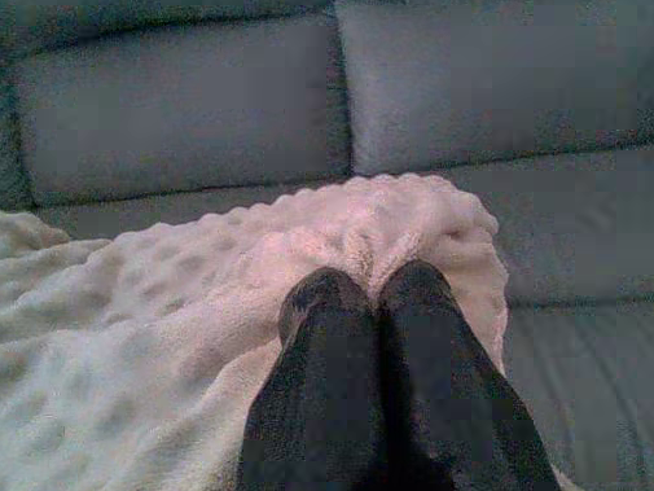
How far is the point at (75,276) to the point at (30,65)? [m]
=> ~0.858 m
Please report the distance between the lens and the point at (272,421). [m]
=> It's 0.061 m away.
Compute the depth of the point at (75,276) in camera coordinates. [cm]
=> I'd say 16.6 cm.
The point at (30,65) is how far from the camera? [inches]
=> About 33.6 in from the camera.
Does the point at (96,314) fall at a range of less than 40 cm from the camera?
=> Yes.
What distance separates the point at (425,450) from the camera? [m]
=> Somewhere near 0.059 m.
